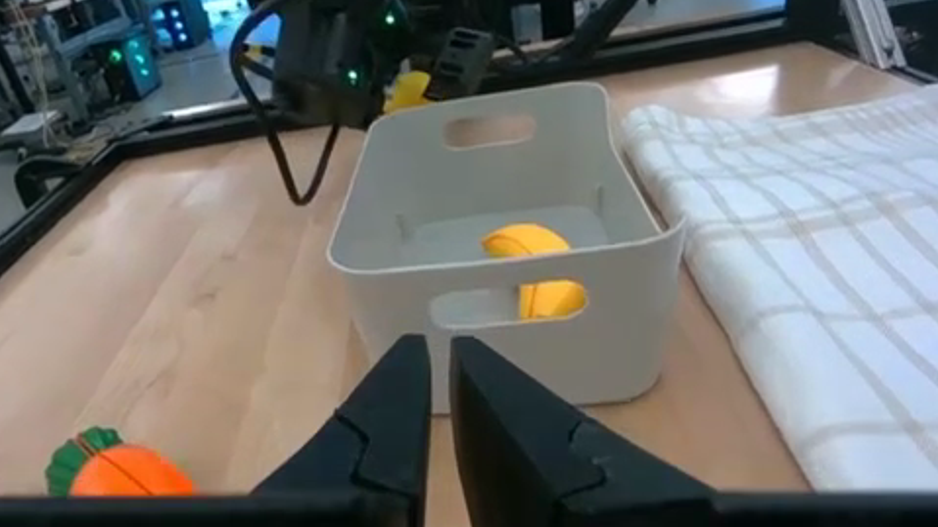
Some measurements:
Operator: Please say if the white checked cloth seen at <850, 273> is on the left or right of the tool.
Robot: Right
Operator: How distant is the orange carrot seen at <120, 471> from the gripper fingertips? A rough figure will do.
Robot: 19 cm
Operator: Is the translucent tupperware seen at <408, 355> less than 3 cm away from the gripper tips or not?
Robot: Yes
Operator: Along the approach direction, how far is the white checked cloth seen at <850, 273> past the fingertips? A rough figure will do.
Robot: 17 cm
